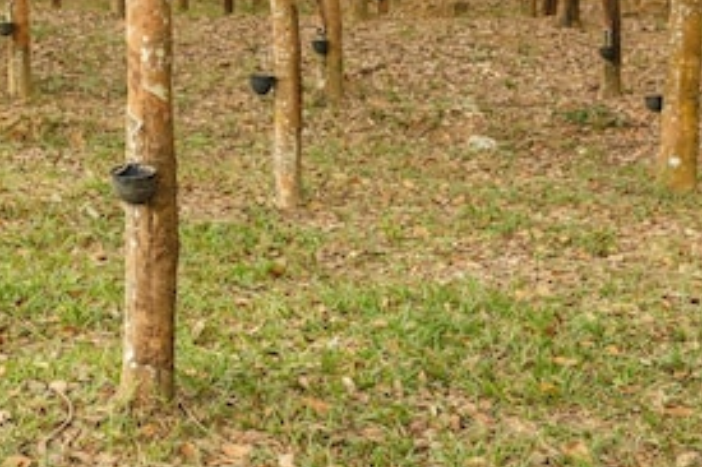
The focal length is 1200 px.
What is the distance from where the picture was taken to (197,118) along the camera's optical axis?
39.2 ft

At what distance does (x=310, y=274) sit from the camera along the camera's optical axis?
7.52 m

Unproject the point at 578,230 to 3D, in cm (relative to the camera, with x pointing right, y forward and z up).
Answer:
(160, 853, 2)

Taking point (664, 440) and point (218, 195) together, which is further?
point (218, 195)

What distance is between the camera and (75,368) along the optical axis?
5.65 metres

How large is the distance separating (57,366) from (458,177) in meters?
5.27

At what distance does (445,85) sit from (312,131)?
7.59ft

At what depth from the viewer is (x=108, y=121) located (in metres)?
11.4

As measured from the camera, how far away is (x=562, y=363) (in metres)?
6.07

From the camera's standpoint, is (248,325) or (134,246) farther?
(248,325)

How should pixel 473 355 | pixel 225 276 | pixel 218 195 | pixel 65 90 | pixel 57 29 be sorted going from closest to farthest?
pixel 473 355 → pixel 225 276 → pixel 218 195 → pixel 65 90 → pixel 57 29

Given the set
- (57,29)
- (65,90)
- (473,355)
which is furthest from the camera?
(57,29)

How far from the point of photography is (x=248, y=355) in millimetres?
6004

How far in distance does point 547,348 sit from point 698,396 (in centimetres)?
81

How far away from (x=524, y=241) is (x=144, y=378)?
384 centimetres

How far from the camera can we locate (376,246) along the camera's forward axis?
816 cm

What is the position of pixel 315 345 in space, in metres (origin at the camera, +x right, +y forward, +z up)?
(-0.18, 6.22, -0.57)

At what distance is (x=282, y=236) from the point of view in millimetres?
8233

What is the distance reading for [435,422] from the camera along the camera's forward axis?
5.42 meters

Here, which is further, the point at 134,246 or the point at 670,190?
the point at 670,190

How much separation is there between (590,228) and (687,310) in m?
1.74

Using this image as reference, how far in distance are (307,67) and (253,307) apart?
7.01 m

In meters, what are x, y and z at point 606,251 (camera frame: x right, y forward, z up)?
(1.72, 8.17, -0.11)
